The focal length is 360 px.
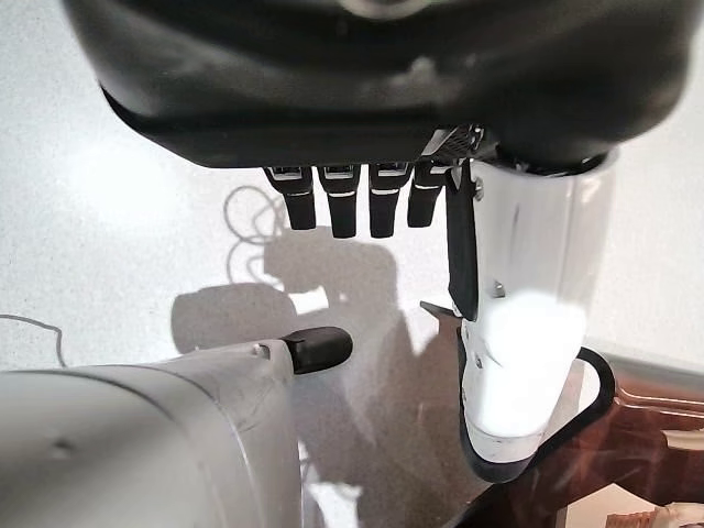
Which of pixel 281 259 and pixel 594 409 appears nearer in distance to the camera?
pixel 594 409

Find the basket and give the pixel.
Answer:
(659, 440)

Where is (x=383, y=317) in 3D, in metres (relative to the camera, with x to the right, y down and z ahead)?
(0.035, 0.101, 0.611)

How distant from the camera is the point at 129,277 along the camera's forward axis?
528 millimetres

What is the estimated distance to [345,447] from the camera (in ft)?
1.85

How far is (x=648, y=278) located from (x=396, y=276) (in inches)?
22.94

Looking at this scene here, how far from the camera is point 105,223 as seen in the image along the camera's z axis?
53.1 cm

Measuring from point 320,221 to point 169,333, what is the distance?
28.8cm

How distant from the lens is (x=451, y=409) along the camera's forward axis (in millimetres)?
616

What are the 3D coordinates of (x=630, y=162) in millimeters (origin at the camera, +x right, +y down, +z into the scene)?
(610, -219, 812)

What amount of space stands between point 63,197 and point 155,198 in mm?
124

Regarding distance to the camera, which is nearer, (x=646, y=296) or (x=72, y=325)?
(x=72, y=325)

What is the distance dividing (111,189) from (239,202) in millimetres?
185

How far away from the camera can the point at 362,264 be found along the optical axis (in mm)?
618

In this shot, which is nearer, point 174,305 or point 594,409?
point 594,409

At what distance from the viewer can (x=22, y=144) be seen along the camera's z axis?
52.2 cm

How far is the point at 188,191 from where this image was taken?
1.860 feet

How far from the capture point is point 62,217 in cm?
52.0
